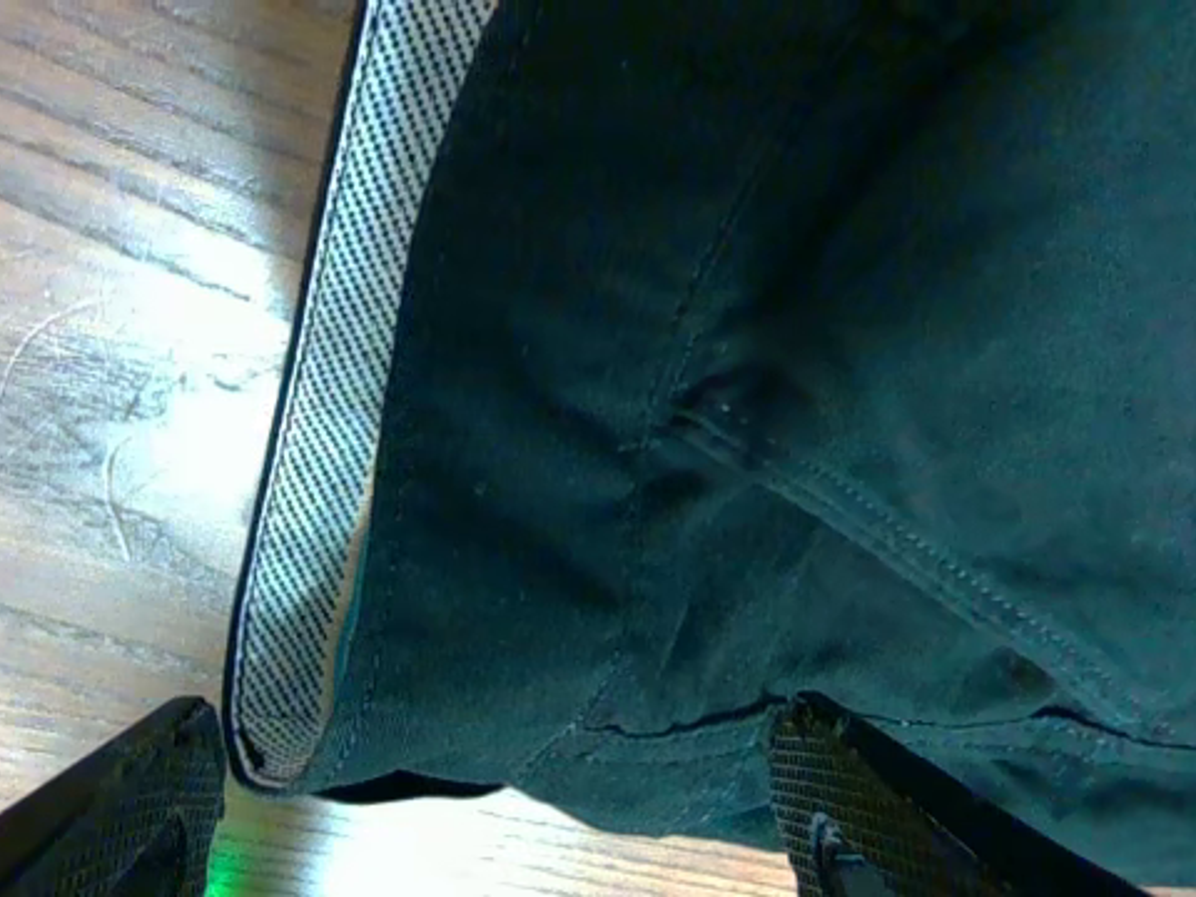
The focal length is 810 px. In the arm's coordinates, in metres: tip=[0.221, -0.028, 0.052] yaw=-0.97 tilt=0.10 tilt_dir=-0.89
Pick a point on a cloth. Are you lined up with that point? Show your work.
Cloth: at (838, 407)
Going straight down, the gripper lands at: (462, 481)
Offset right in the picture ≈ 0.066 m
Offset up in the picture ≈ 0.018 m
Picture right, in the arm's axes = (cos(yaw), sin(yaw)) = (cos(-0.97), sin(-0.97)) = (0.565, -0.825)
Picture up, in the arm's axes = (-sin(yaw), cos(yaw)) = (0.825, 0.565)
Move = offset right × picture right + offset up × picture up = 0.066 × (0.565, -0.825) + 0.018 × (0.825, 0.565) = (0.052, -0.044) m
New position = tip + move = (0.221, -0.028) + (0.052, -0.044) = (0.273, -0.072) m
Length of the move = √(0.052² + (-0.044)²) = 0.068 m
Lined up (within 0.02 m)? 0.068 ≥ 0.02, so no
